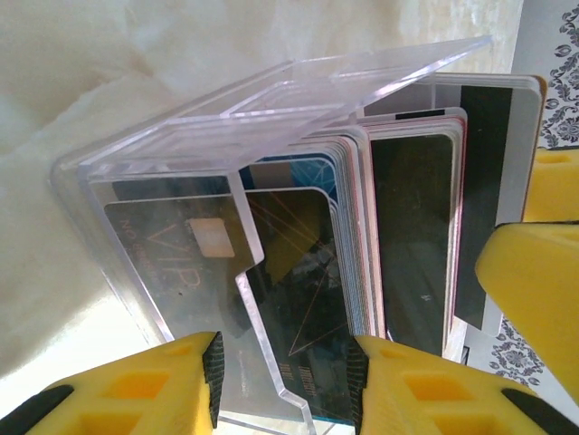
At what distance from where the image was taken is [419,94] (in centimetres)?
9.5

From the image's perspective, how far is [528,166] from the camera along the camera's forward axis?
0.093 meters

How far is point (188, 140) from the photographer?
0.084m

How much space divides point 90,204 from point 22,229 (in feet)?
0.051

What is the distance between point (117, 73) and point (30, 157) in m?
0.029

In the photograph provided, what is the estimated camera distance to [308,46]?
140 mm

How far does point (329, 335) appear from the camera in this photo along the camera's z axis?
9.2cm

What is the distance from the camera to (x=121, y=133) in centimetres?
9.2

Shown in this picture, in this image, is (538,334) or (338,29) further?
(338,29)

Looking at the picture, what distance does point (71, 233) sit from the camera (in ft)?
0.288

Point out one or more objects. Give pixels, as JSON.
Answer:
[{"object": "clear box", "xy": [181, 135]}]

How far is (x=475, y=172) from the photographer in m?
0.099

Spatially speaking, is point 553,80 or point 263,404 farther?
point 553,80

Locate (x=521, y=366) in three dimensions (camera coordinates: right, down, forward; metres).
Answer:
(0.381, 0.233, 0.562)

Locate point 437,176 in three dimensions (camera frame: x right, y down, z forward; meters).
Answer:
(0.038, -0.011, 0.087)

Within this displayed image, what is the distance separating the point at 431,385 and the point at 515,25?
0.462 meters

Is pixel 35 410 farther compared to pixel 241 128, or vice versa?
pixel 241 128

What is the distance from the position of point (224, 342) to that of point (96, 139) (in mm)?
63
